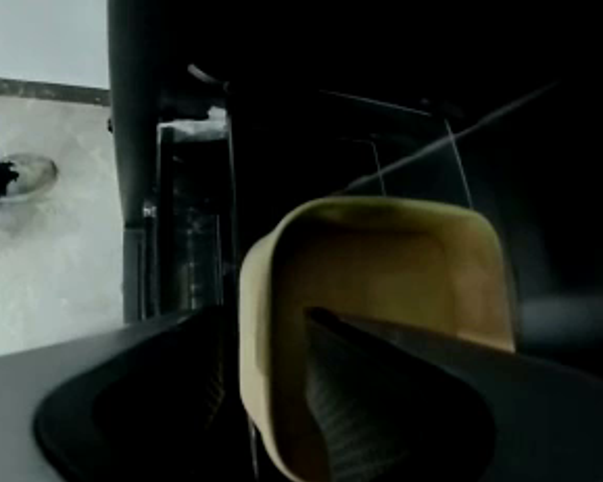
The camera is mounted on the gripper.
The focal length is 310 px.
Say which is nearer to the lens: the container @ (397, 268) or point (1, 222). the container @ (397, 268)
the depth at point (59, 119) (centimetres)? 65.9 centimetres
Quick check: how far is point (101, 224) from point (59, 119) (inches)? 12.6 inches
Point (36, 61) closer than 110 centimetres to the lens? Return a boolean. true
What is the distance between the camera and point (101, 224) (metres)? 0.703 metres
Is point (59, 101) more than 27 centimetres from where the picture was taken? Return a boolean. true
